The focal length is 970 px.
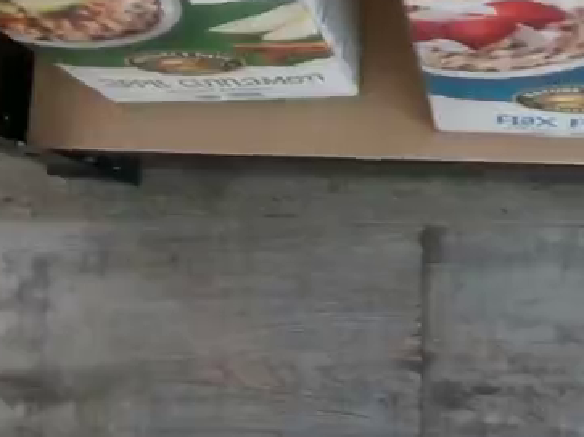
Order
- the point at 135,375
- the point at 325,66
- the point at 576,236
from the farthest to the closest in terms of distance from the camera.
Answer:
1. the point at 135,375
2. the point at 576,236
3. the point at 325,66

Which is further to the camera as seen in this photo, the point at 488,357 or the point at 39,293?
the point at 39,293

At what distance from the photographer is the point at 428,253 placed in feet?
1.797

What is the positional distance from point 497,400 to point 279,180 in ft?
0.583

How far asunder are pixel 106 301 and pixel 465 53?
1.050ft

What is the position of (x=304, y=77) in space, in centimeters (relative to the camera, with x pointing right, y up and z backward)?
(0.6, 6.3, -43.7)

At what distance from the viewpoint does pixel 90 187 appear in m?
0.597

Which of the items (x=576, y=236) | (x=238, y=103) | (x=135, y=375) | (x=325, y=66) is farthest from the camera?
(x=135, y=375)

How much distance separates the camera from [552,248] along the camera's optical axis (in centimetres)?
53.2

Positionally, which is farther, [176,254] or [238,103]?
[176,254]

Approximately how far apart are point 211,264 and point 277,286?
0.137 feet

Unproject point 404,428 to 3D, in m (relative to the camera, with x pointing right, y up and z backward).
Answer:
(0.063, -0.118, -0.543)

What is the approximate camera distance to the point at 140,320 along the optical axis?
1.915ft

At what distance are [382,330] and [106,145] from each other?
18.2 cm

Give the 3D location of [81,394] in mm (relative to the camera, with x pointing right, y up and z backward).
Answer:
(-122, -103, -588)

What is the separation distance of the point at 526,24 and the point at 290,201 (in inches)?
10.84

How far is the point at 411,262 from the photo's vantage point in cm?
55.0

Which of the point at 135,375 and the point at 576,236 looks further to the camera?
the point at 135,375

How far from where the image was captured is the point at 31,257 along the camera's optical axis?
0.602 meters

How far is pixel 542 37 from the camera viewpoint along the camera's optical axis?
0.321m

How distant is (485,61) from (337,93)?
13.3 centimetres

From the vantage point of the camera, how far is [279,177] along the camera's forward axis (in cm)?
57.1

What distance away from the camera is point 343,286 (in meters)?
0.558
